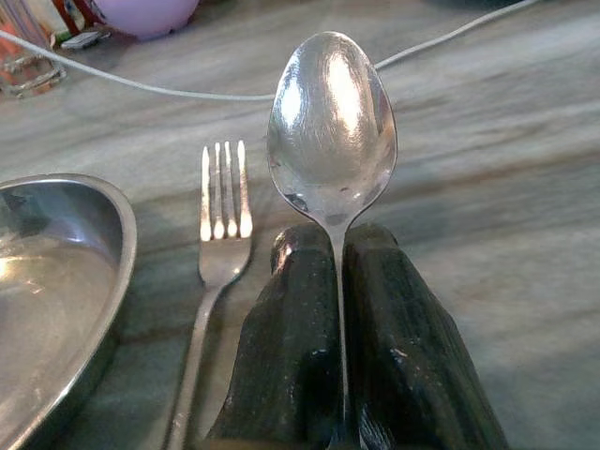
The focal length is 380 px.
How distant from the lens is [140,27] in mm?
409

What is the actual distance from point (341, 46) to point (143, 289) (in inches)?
4.24

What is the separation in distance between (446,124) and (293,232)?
0.115m

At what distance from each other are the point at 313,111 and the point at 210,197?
0.071m

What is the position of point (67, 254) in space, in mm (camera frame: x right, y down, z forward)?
(-97, 14, 159)

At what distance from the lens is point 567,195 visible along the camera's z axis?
0.132m

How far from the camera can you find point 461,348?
2.49 inches

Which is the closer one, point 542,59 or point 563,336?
point 563,336

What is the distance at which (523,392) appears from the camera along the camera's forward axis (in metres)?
0.090

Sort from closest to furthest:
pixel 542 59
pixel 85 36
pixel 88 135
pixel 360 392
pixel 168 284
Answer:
pixel 360 392 < pixel 168 284 < pixel 542 59 < pixel 88 135 < pixel 85 36

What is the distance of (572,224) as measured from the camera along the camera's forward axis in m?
0.122

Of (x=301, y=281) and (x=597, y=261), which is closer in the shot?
(x=301, y=281)

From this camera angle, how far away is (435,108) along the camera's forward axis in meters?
0.189

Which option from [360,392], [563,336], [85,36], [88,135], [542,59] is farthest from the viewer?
[85,36]

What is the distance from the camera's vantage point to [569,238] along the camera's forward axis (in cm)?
11.9

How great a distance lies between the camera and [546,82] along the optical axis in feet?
0.611

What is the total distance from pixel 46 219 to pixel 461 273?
0.164 metres

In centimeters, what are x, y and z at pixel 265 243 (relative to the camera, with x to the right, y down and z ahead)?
(-1.3, 0.9, 14.4)

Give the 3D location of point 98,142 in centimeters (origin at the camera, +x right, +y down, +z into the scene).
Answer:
(-12.8, -4.9, 24.1)

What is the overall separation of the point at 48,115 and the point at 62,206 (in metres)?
0.188

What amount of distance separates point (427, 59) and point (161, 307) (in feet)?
0.674

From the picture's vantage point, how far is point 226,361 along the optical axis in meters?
0.111

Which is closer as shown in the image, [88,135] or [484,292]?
[484,292]
